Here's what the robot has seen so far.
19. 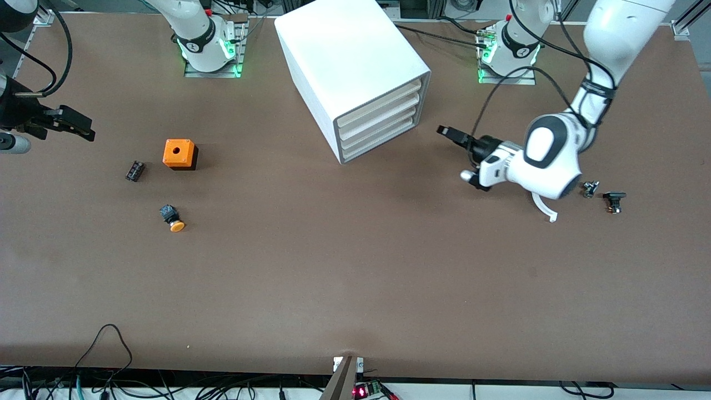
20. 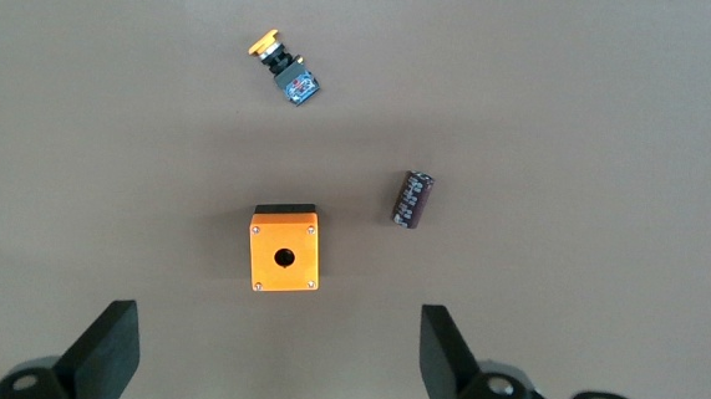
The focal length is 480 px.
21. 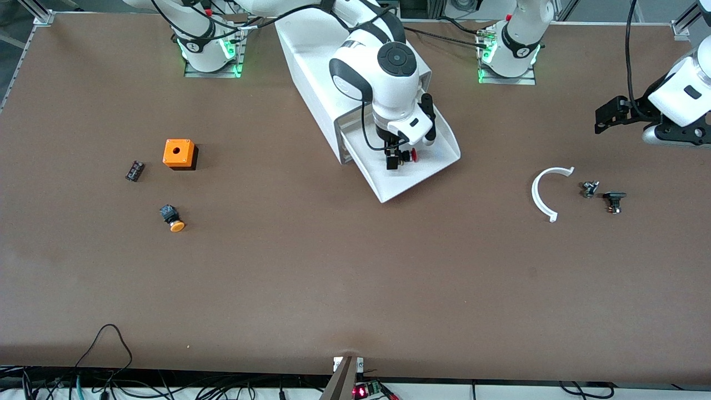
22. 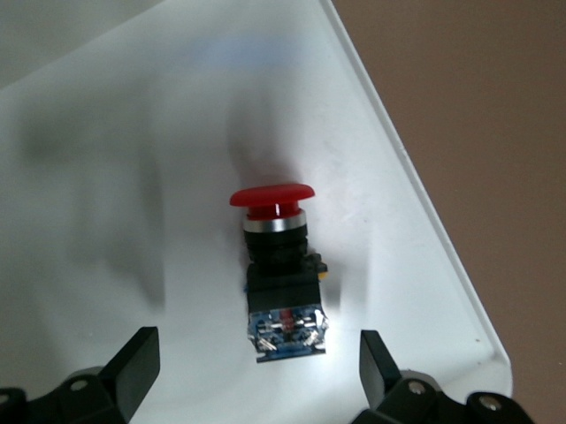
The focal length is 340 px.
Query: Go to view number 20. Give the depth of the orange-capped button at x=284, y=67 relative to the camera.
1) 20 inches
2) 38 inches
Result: 1)
